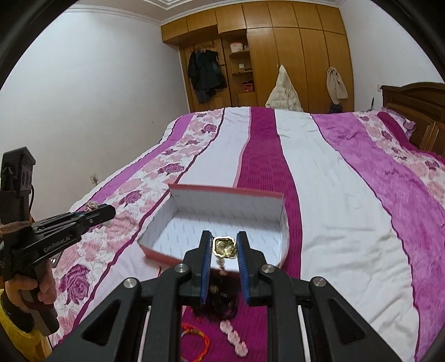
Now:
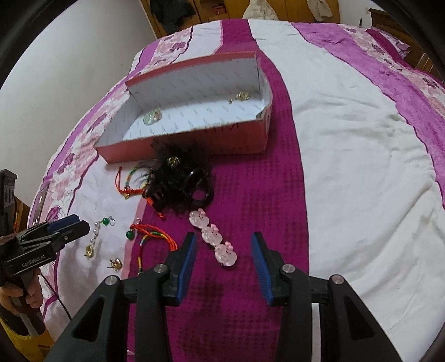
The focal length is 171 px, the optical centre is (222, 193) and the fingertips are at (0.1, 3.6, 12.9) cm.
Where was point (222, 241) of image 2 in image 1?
[240, 341]
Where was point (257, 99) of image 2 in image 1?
[277, 231]
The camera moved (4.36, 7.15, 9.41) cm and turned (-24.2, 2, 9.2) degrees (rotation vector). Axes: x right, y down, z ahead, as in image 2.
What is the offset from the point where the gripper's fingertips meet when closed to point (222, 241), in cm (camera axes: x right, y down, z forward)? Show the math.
Match in image 1: (240, 341)
Lens distortion: too large to triangulate
Depth by eye ≈ 14.7 cm
Right of the camera ≈ 0.0 cm
Down from the camera ≈ 4.3 cm
From the fingertips = (right, down, depth) − fingertips = (0.0, 4.3, 14.7) − (0.1, 3.6, 12.9) = (-0.1, 0.7, 1.8) cm
If I closed now, would that point be between the fingertips? no
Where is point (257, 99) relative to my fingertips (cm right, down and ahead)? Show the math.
Match in image 1: (277, 231)
Lens distortion: too large to triangulate
Depth by eye ≈ 25.2 cm
Right of the camera ≈ 5.8 cm
Down from the camera ≈ -15.8 cm
From the fingertips = (right, down, depth) − fingertips = (5.8, -15.8, 25.2) − (0.1, 3.6, 12.9) = (5.7, -19.4, 12.3) cm
If I closed now, would that point be between the fingertips? no
